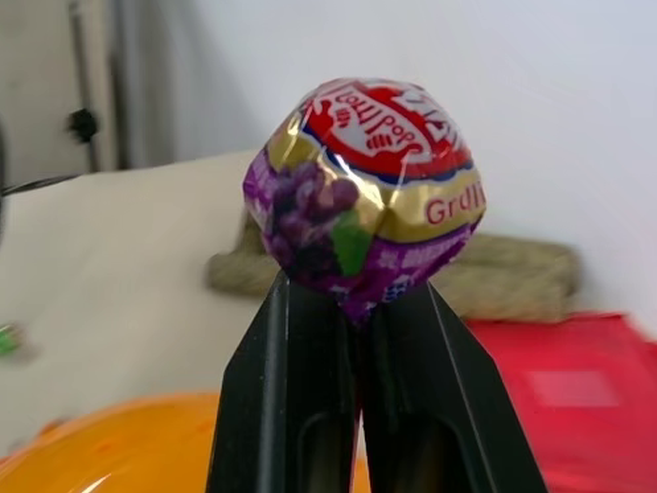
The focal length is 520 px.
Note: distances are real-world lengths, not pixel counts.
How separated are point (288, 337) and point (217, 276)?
461 millimetres

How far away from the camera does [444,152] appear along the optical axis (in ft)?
0.21

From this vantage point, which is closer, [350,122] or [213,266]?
[350,122]

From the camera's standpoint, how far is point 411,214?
0.198ft

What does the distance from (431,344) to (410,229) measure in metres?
0.02

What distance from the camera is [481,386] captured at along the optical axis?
2.55 inches

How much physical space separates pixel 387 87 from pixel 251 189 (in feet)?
0.07

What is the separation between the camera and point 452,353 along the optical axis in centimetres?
6.8

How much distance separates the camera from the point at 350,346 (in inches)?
2.74

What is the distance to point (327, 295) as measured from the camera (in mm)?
66

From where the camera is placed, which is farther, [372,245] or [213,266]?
[213,266]

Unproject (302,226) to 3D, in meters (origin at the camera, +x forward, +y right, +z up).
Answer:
(0.062, -0.003, 0.003)

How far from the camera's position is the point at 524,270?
51.8 cm

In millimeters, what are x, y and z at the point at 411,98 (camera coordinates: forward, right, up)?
(67, 11, 19)

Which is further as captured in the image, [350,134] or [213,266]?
[213,266]

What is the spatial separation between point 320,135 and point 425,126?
0.01 metres

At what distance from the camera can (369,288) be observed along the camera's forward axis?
0.06 m

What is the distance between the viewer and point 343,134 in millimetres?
62

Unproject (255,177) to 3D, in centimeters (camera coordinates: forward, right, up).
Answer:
(6.8, -1.0, 0.9)
